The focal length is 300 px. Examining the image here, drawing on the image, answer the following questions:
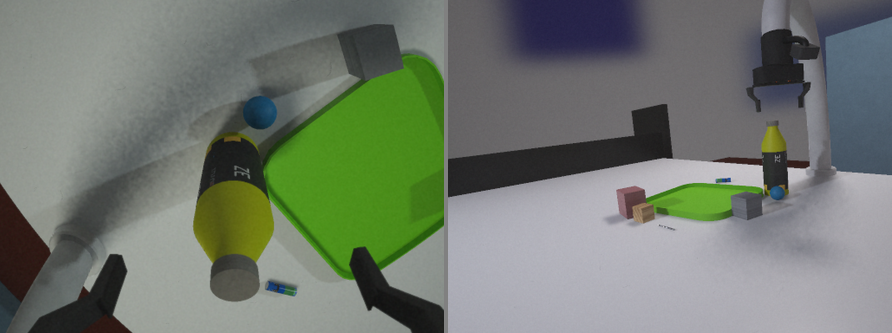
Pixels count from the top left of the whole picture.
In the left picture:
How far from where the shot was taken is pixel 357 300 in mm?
454

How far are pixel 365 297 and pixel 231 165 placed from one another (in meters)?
0.165

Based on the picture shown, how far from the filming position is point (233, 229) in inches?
7.54

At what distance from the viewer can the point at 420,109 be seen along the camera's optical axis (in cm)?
30.6

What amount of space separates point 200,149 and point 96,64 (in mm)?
154

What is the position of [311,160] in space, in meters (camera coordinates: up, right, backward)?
(0.007, 0.105, -0.341)

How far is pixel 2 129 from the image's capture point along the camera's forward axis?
0.334 meters

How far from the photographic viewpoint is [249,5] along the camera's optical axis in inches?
10.76

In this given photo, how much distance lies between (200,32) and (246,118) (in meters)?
0.102

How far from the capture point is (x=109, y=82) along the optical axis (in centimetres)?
31.0

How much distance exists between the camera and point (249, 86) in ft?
1.016

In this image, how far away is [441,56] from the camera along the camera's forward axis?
279mm

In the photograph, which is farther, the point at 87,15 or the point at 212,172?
the point at 87,15

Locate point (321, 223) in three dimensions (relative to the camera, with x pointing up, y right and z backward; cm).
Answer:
(-7.5, 13.1, -37.8)

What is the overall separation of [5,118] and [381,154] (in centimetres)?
48.9

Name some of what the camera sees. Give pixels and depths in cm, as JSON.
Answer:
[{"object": "block", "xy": [371, 50], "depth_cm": 24.4}, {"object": "battery", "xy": [280, 288], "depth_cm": 42.0}, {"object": "ball", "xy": [260, 112], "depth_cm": 28.7}, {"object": "tray", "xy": [374, 167], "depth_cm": 34.2}, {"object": "bottle", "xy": [233, 215], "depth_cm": 19.8}]
